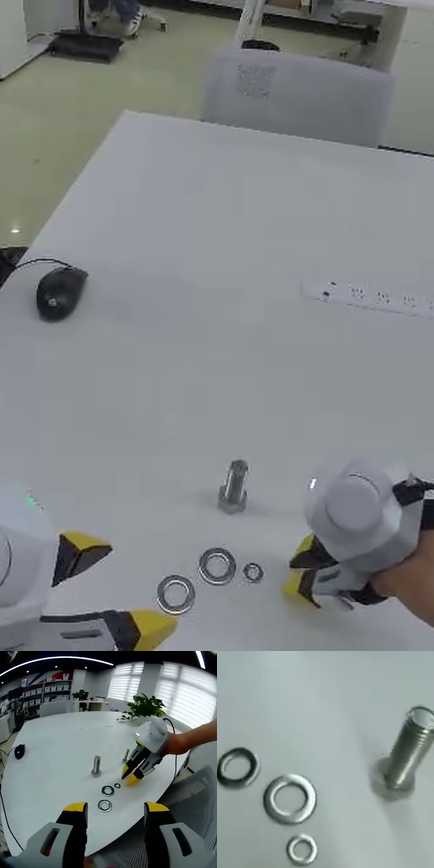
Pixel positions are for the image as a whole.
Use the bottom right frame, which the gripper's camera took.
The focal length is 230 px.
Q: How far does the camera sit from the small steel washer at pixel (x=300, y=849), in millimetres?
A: About 131 millimetres
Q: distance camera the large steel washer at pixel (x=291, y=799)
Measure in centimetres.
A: About 15.1 centimetres
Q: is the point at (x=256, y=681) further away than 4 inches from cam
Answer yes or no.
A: Yes
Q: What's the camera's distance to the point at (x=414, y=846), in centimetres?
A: About 13.4 centimetres
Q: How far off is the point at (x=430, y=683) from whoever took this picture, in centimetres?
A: About 23.9 centimetres
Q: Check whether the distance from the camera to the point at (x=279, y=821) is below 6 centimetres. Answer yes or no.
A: No
